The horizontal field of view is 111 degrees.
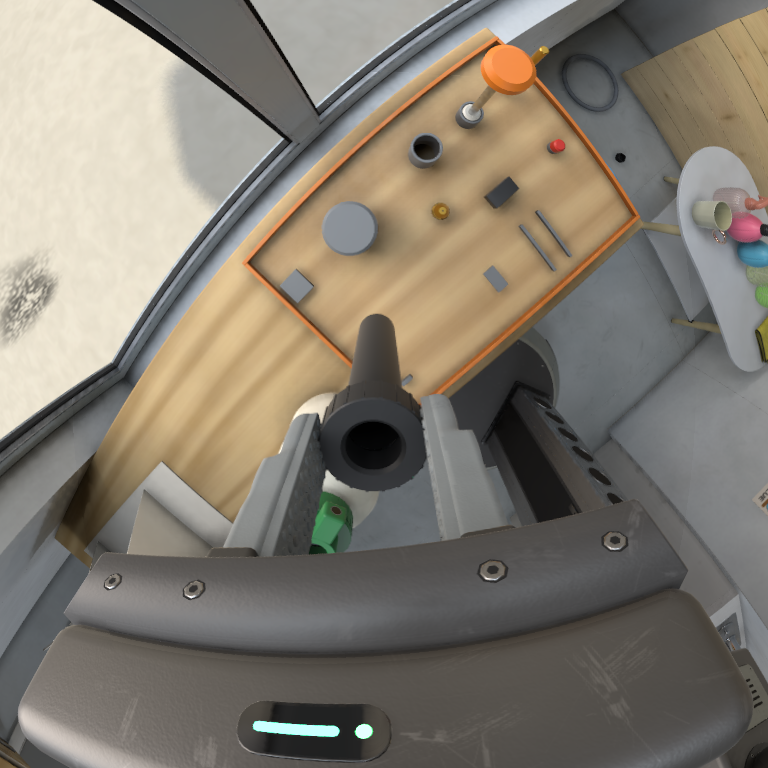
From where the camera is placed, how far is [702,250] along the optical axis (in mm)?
821

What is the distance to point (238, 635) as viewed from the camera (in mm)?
49

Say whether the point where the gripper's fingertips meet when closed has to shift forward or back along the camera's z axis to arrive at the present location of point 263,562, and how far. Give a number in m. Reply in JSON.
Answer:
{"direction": "back", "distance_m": 0.089}

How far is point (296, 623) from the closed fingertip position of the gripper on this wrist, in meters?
0.104

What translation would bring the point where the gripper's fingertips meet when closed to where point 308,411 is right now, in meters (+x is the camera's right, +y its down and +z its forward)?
(-0.085, 0.016, 0.309)

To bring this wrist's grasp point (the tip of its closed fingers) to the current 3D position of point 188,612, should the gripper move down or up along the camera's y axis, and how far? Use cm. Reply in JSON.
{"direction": "down", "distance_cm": 2.1}

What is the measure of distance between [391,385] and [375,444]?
0.100ft

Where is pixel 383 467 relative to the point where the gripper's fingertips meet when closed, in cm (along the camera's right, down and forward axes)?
(0.4, 1.5, -0.5)

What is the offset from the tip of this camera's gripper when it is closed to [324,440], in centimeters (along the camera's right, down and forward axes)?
(-1.7, 0.4, -1.2)

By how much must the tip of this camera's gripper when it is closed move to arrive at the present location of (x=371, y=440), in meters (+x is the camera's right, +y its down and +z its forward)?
(-0.001, 0.007, 0.015)

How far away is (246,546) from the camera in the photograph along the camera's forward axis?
0.084 meters

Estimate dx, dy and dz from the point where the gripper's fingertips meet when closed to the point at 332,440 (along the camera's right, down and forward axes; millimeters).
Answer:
(-14, 4, -12)

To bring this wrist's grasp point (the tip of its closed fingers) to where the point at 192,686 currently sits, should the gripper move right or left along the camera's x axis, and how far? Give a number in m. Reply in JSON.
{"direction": "left", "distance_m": 0.022}

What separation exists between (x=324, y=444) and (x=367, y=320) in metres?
0.146

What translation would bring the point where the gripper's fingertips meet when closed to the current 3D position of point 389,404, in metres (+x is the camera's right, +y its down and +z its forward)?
(0.006, -0.010, -0.017)

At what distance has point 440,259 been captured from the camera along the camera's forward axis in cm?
44.0

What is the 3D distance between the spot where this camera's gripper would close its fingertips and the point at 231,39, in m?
0.297

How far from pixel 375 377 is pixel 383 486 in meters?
0.047

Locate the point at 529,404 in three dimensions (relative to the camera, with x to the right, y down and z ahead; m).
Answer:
(0.396, 0.056, 1.031)

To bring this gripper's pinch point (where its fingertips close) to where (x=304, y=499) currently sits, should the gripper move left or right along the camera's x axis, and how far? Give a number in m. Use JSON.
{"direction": "left", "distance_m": 0.019}
